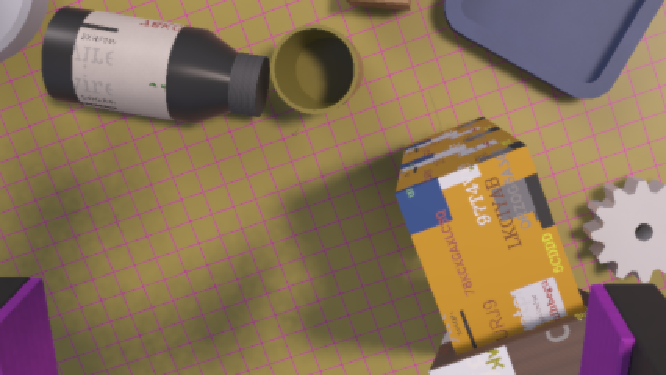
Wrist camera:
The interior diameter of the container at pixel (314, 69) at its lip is 1.4 in.
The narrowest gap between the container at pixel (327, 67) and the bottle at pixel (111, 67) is 0.3 in.
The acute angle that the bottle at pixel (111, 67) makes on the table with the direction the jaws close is 9 degrees.
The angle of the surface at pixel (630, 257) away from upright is 90 degrees.
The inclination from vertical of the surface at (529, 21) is 90 degrees.
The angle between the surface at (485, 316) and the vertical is 90 degrees.
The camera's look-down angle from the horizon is 79 degrees.
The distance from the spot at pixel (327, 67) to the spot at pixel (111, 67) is 4.1 in.
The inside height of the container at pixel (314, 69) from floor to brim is 2.0 in.
